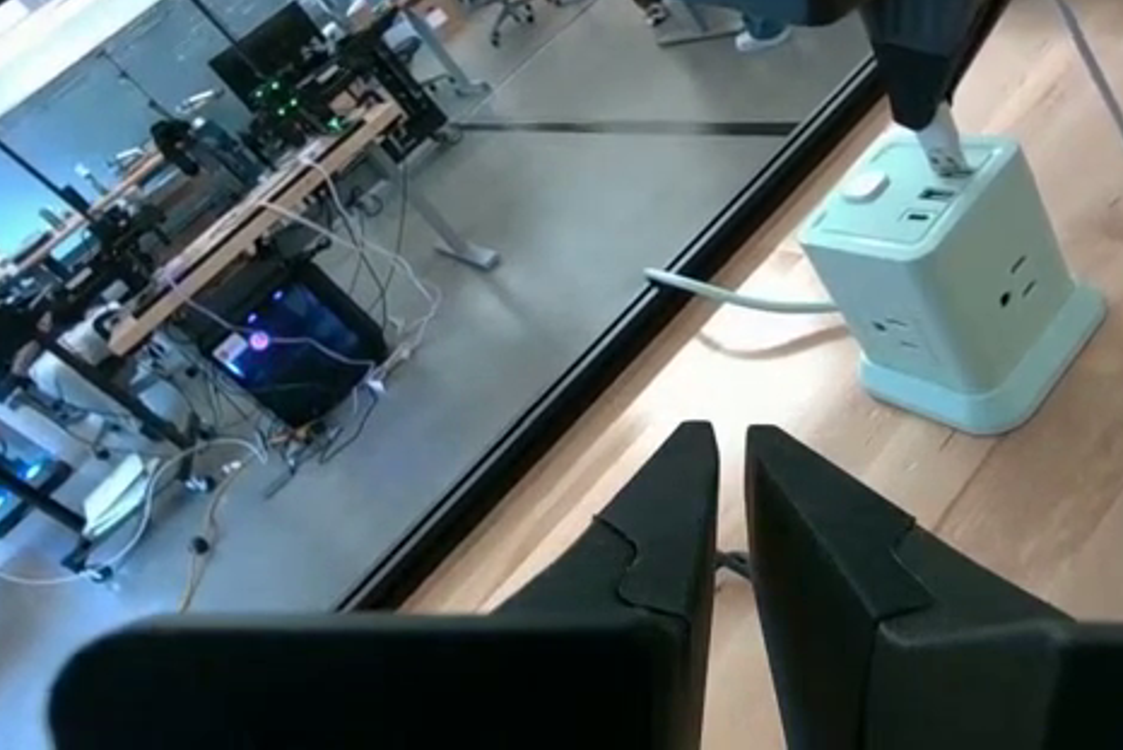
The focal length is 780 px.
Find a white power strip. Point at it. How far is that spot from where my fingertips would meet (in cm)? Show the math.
Where the fingertips would meet: at (730, 458), depth: about 11.0 cm
White power strip: at (972, 314), depth: about 27.1 cm
Ahead = object depth - fingertip depth = 27.1 - 11.0 = 16.1 cm
Right of the fingertips: about 9.9 cm
Down from the fingertips: about -2.2 cm
Distance = sqrt(ahead^2 + right^2 + down^2) = sqrt(16.1^2 + 9.9^2 + (-2.2)^2) = 19.0 cm
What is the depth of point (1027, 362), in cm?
29.1
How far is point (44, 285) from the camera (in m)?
2.955
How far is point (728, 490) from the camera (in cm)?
10.1
